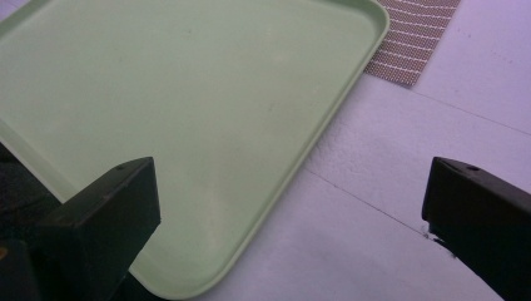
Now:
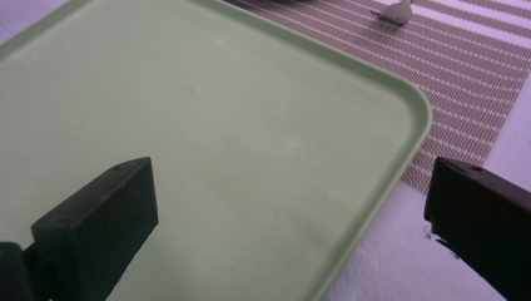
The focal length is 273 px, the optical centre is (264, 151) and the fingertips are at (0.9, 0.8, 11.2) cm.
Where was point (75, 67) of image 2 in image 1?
[83, 25]
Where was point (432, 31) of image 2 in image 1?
out of view
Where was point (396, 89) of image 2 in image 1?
[361, 8]
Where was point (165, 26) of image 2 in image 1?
out of view
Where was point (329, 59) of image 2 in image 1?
out of view
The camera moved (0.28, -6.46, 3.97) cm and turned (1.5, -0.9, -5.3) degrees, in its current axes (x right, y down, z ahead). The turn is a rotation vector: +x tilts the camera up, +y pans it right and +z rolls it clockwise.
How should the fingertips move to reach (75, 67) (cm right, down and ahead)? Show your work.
In image 1: (83, 25)
Lens distortion: small
With the camera's turn undone = (83, 25) rotated by (-1.5, 0.9, 5.3) degrees = (103, 19)
Shift in y = 19 - 67 = -48 px
Pixels from centre = 19 - 151 = -132 px
Depth = (focal length * move down - pixels from centre * move ahead) / shift = (273 * (-6.46) - (-132) * 3.97) / (-48) = (-1763.58 - (-524.04)) / (-48) = -1239.54 / (-48) = 25.8 cm
Right of the camera ≈ -18.0 cm
Down from the camera ≈ -8.0 cm
From the fingertips = (right, down, depth) - fingertips = (-18.0, -8.0, 25.8) - (0.9, 0.8, 11.2) = (-18.9, -8.8, 14.6) cm
Is that point where the fingertips would close? no
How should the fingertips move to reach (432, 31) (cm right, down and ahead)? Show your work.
In image 1: out of view, so can't triangulate
Depth by eye ≈ 22.7 cm
Right of the camera ≈ 14.2 cm
Down from the camera ≈ -10.0 cm
From the fingertips = (right, down, depth) - fingertips = (14.2, -10.0, 22.7) - (0.9, 0.8, 11.2) = (13.3, -10.8, 11.5) cm
Is that point where the fingertips would close? no
